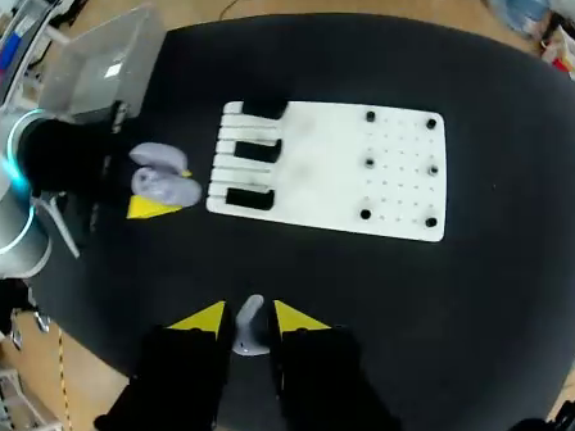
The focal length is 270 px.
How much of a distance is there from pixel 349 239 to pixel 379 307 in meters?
0.089

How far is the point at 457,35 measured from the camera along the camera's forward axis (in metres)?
0.296

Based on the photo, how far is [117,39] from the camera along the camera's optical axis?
1.387ft

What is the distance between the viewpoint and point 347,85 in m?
0.328

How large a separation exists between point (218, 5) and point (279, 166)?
5.646 feet

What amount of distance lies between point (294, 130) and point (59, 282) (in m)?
0.555

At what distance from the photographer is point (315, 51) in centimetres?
34.4

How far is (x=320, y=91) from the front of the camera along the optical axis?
336 millimetres

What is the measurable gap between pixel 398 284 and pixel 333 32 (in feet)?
1.191

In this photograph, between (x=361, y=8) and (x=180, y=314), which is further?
(x=361, y=8)

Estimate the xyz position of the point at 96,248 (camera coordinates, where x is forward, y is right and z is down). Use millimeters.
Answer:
(392, -334, 62)

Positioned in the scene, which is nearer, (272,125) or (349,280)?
(349,280)

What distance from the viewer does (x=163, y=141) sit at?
0.383 metres

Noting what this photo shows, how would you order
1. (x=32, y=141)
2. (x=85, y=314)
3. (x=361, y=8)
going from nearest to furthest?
(x=32, y=141) < (x=85, y=314) < (x=361, y=8)

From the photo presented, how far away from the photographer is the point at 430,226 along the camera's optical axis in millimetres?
277

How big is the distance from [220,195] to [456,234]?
11.89 inches

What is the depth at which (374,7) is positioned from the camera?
1126 millimetres

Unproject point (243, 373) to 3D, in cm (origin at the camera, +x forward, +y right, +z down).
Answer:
(31.9, -5.4, 21.5)

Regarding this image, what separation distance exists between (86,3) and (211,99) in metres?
3.809

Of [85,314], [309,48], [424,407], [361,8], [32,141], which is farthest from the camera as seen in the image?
[361,8]

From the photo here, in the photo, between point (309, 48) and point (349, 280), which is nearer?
point (349, 280)

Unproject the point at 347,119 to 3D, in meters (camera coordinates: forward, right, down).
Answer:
(0.318, 0.076, -0.118)

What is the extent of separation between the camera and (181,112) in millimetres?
383
